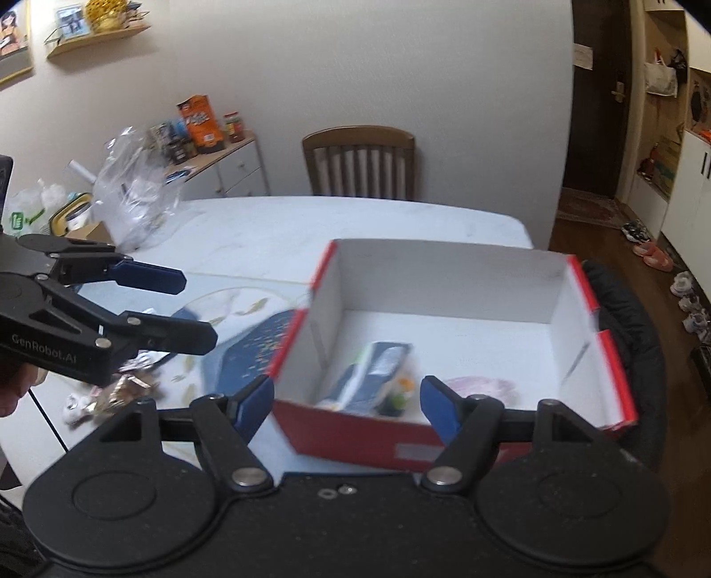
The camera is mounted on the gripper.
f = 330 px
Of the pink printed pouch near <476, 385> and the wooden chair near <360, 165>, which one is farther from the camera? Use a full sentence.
For the wooden chair near <360, 165> versus the pink printed pouch near <476, 385>, the deeper object is the wooden chair.
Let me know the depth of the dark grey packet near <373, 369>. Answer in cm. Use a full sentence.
In this image, the depth of the dark grey packet near <373, 369> is roughly 27.5 centimeters.
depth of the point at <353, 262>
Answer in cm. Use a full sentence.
The point at <353, 262> is at a depth of 37.5 centimeters.
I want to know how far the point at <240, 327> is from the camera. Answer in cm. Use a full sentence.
Measured from the camera, the point at <240, 327> is 43.0 centimeters away.
